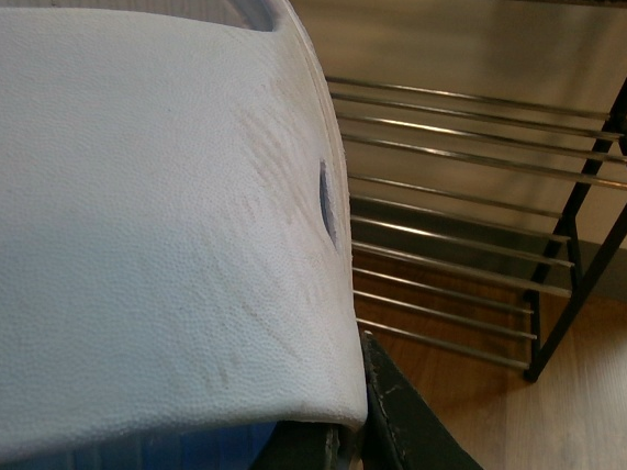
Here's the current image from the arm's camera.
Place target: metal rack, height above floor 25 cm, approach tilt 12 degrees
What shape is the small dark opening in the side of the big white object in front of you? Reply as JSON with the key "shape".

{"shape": "narrow oval"}

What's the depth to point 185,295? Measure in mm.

59 mm

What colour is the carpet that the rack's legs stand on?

The rack isn't on carpet; it stands on a brown wood-look floor.

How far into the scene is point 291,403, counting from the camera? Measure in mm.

64 mm

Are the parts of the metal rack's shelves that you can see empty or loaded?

Empty

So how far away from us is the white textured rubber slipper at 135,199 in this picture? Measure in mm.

62 mm

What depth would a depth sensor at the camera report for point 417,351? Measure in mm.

663 mm

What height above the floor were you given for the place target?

The height given for the place target is 25 cm above the floor.

